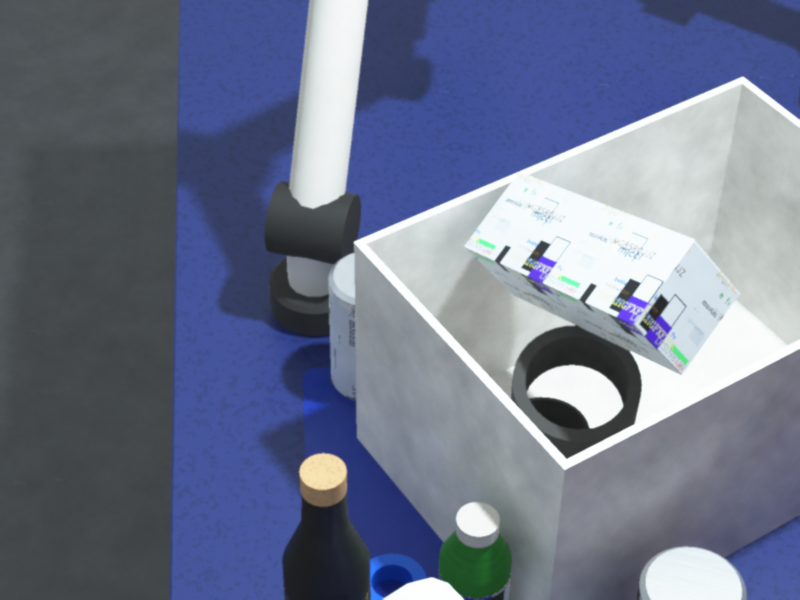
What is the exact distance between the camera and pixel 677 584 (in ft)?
3.850

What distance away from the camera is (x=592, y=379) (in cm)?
145.7

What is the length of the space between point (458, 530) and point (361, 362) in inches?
8.30

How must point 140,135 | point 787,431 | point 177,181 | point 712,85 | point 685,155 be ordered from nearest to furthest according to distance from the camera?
point 787,431 < point 685,155 < point 177,181 < point 712,85 < point 140,135

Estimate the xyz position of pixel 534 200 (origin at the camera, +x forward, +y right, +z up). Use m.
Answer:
(1.268, 0.101, 0.074)

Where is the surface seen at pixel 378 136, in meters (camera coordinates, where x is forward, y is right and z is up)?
(1.699, -0.022, 0.164)

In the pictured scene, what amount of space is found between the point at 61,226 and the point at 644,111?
125.6 centimetres

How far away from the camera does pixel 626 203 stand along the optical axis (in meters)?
1.414

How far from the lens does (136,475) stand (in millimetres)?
2338

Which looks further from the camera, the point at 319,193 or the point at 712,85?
the point at 712,85

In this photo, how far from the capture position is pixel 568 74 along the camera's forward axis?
177.5cm

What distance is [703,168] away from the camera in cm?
144.6

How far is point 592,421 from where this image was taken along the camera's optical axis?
142.2cm

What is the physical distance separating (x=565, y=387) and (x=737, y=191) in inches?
8.91

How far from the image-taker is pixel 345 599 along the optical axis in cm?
113.8

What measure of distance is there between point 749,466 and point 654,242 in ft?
0.658

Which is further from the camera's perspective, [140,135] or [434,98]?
[140,135]
